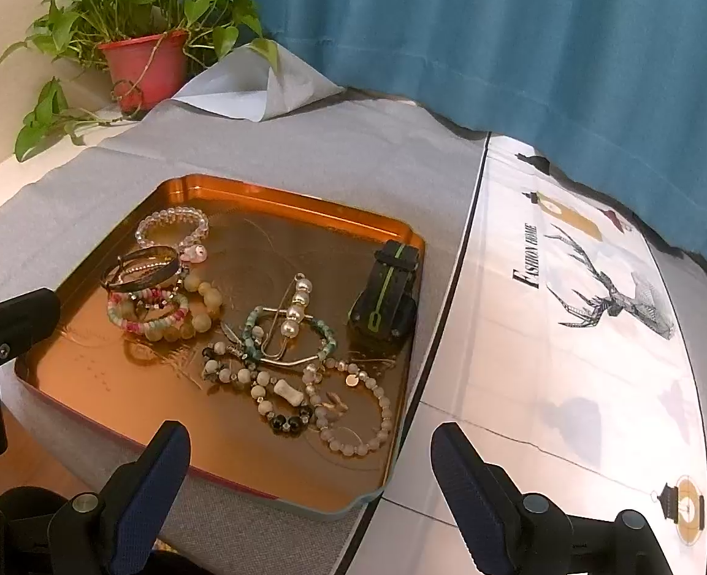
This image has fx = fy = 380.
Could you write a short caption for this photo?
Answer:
A robot's gripper reaches toward a shiny tray of beaded bracelets and other accessories on a covered table.
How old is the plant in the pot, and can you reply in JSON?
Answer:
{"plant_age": null, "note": "can't be told from the photo"}
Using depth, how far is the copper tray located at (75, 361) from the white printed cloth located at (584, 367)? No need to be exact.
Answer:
About 38 cm
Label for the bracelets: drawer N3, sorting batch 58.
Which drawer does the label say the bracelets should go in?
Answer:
Drawer N3
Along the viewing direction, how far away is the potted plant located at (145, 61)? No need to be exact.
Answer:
About 42 cm
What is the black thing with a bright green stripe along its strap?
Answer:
It looks like a wristwatch with a black and green strap.
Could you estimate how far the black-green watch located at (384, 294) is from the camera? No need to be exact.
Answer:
About 21 cm
